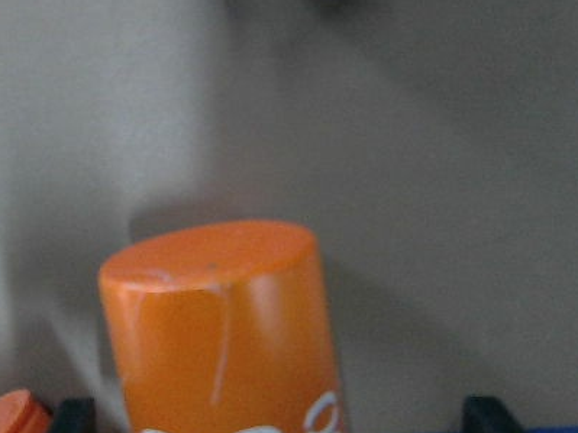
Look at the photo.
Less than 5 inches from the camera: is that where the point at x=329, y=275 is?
Nope.
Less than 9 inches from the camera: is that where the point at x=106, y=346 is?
Yep.
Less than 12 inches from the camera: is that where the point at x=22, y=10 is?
Yep.
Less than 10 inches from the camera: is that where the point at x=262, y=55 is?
Yep.
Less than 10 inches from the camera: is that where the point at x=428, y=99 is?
Yep.
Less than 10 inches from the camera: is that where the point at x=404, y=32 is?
Yep.
